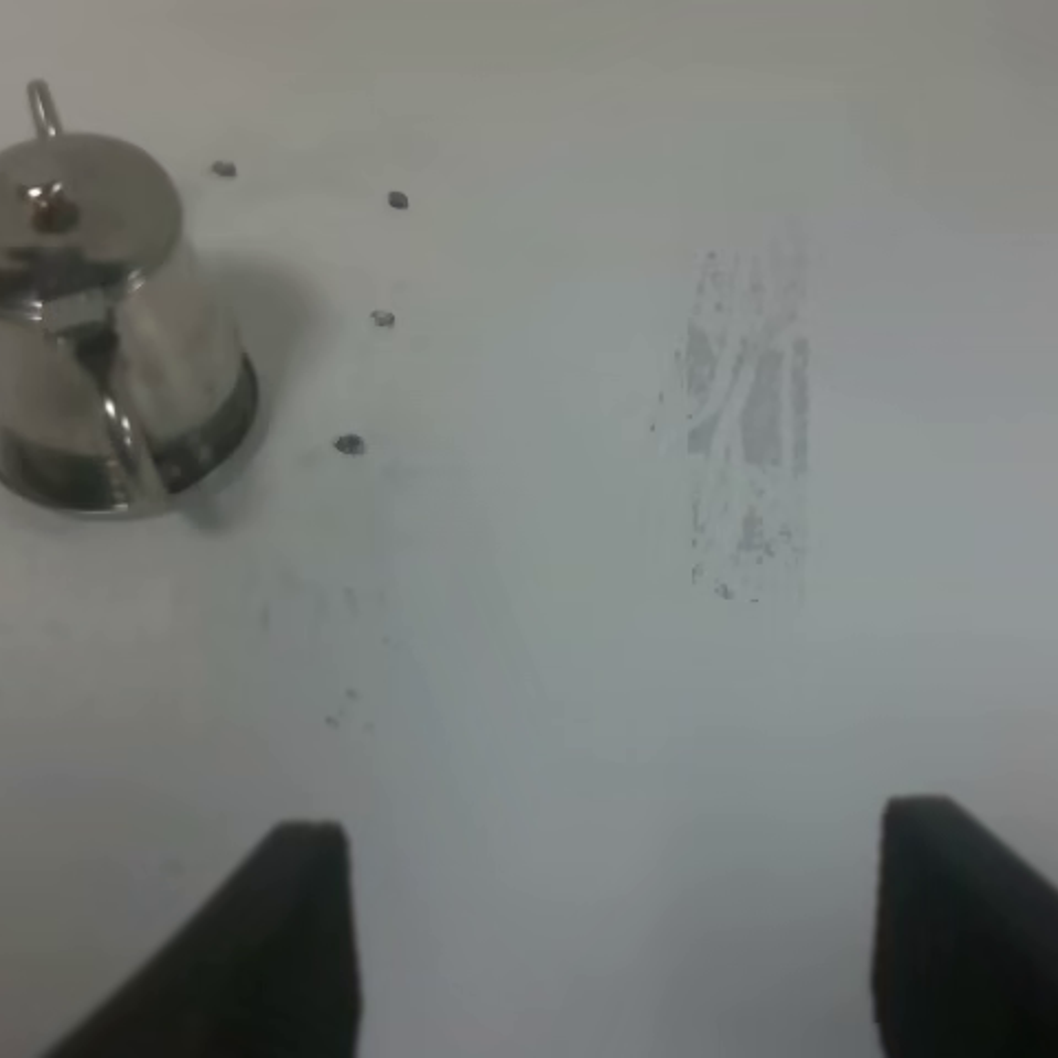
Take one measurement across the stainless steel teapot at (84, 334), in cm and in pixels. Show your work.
Real size ≈ 11.8 cm
Endpoints: (6, 149), (158, 508)
Size in the image = √((158 − 6)² + (508 − 149)²) = 390 px
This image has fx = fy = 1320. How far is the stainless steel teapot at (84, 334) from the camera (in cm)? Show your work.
Depth = focal length × real size / size in the image = 1320 × 11.8 / 390 = 39.9 cm
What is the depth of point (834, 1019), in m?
0.349
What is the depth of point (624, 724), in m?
0.401
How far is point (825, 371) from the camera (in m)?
0.487
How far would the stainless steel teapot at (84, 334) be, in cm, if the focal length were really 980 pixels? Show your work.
Depth = focal length × real size / size in the image = 980 × 11.8 / 390 = 29.7 cm
